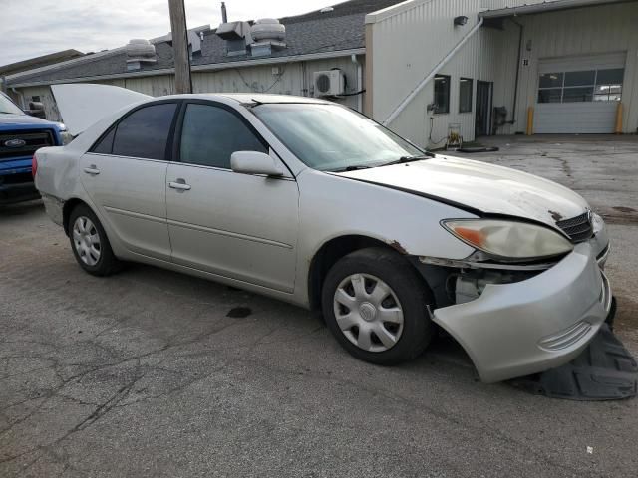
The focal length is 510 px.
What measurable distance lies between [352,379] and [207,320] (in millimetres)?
1348

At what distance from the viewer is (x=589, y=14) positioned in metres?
18.2

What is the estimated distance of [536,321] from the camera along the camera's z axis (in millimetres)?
2410

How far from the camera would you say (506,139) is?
58.9 ft

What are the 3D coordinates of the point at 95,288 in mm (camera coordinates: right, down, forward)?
(-1986, 438, 4488)

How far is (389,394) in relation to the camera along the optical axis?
107 inches

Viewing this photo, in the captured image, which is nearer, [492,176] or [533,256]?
[533,256]

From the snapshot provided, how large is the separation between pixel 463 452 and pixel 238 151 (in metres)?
2.24

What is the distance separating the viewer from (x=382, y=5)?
18828 mm

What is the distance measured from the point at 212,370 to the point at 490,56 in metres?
18.9

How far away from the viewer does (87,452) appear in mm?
2318

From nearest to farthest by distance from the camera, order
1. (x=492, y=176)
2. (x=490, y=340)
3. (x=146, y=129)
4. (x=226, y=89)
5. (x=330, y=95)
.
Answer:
1. (x=490, y=340)
2. (x=492, y=176)
3. (x=146, y=129)
4. (x=330, y=95)
5. (x=226, y=89)

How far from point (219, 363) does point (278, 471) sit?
1.05 meters

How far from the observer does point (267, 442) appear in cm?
236

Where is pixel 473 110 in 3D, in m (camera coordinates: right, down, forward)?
(5.41, -4.53, 17.77)

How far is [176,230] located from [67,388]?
1.37 meters

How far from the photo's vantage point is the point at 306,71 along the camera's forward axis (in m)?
13.5

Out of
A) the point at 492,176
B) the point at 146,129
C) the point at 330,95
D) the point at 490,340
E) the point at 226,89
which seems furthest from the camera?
the point at 226,89

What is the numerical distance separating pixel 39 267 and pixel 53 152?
1188 mm

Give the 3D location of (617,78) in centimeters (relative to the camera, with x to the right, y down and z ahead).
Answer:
(1076, -580, 1823)

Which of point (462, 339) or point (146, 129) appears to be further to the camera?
point (146, 129)

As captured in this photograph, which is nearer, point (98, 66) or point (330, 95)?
point (330, 95)

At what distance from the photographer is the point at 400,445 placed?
2318 millimetres
